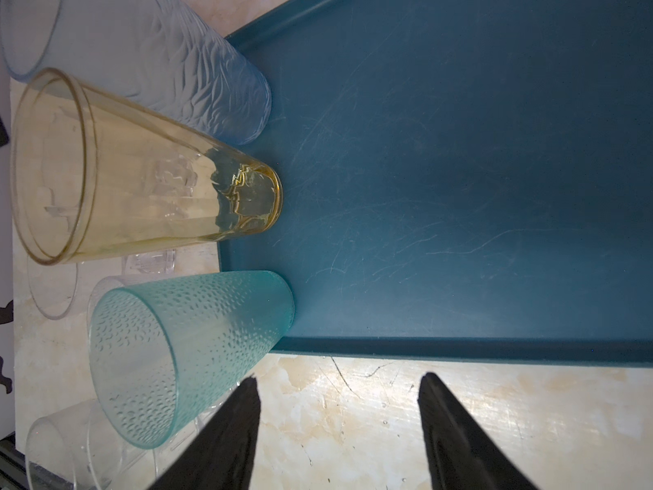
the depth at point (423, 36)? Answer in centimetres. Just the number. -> 18.9
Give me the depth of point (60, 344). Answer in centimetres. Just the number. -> 42.0
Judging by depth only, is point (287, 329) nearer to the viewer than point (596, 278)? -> No.
